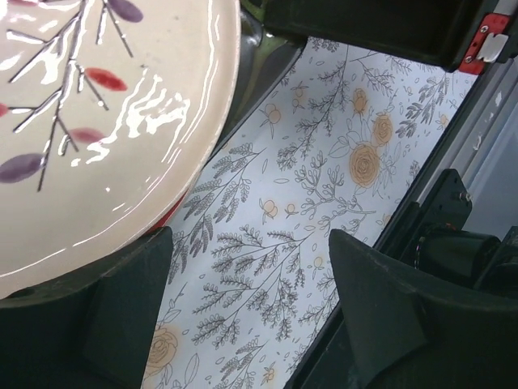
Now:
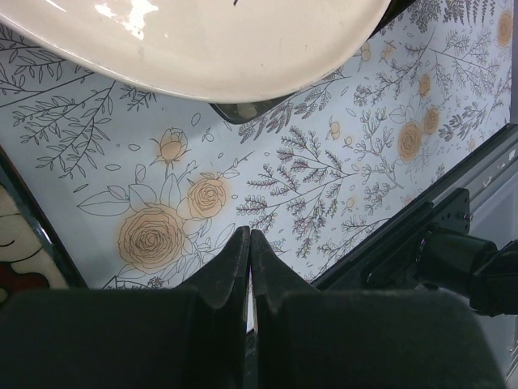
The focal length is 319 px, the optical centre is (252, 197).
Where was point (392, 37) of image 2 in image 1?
[299, 79]
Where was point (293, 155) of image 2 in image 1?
[232, 259]
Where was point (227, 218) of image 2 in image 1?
[187, 353]
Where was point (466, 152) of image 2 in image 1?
[439, 132]
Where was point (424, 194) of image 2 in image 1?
[404, 201]
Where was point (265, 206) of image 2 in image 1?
[223, 320]
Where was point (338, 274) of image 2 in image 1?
[333, 329]
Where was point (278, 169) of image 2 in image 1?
[222, 281]
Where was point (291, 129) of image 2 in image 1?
[219, 238]
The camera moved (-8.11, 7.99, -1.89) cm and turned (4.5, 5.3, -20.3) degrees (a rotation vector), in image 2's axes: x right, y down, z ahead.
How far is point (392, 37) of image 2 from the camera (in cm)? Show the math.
Match in image 1: (299, 79)
Lens distortion: small
With the camera's turn undone = (299, 79) rotated by (-4.5, -5.3, 20.3) degrees = (301, 125)
Disparity in x = 301 - 392 = -91 px
Pixels from centre = 301 - 252 = 49 px
Depth = (focal length · move right - pixels from centre · move ahead) / disparity = (319 · (-8.11) - 49 · (-1.89)) / (-91) = (-2587.09 - (-92.61)) / (-91) = -2494.48 / (-91) = 27.4 cm
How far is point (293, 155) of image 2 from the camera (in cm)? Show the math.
Match in image 1: (232, 259)
Lens distortion: small
With the camera's turn undone = (232, 259) rotated by (-4.5, -5.3, 20.3) degrees = (177, 269)
Disparity in x = 177 - 293 = -116 px
Pixels from centre = 177 - 252 = -75 px
Depth = (focal length · move right - pixels from centre · move ahead) / disparity = (319 · (-8.11) - (-75) · (-1.89)) / (-116) = (-2587.09 - 141.75) / (-116) = -2728.84 / (-116) = 23.5 cm
